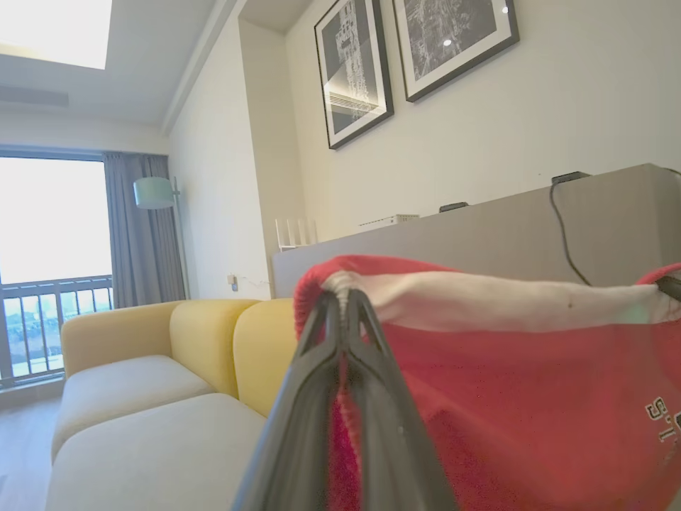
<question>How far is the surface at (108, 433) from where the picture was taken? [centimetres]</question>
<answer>99.1 centimetres</answer>
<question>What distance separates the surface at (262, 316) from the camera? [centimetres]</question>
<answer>125.3 centimetres</answer>
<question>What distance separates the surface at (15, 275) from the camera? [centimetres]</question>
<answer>285.8 centimetres</answer>
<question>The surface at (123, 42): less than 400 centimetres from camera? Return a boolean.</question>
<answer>true</answer>
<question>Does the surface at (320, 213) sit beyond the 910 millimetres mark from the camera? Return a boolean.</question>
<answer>true</answer>
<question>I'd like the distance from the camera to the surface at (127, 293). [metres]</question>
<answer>3.105 metres</answer>
